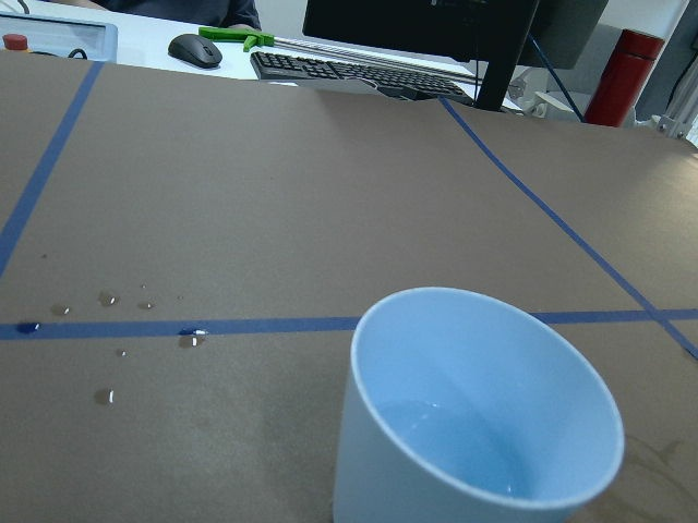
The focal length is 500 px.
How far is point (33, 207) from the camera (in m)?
0.301
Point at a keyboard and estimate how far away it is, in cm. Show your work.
Position in the image: (394, 82)
Edges: (252, 63), (465, 92)
Size in pixels = √((465 − 252)² + (92 − 63)²) = 215 px
Physical size ≈ 43.4 cm
Distance = focal length × physical size ÷ size in pixels = 500 × 43.4 ÷ 215 = 100.9 cm
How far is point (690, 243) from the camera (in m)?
0.453
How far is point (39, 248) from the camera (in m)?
0.273
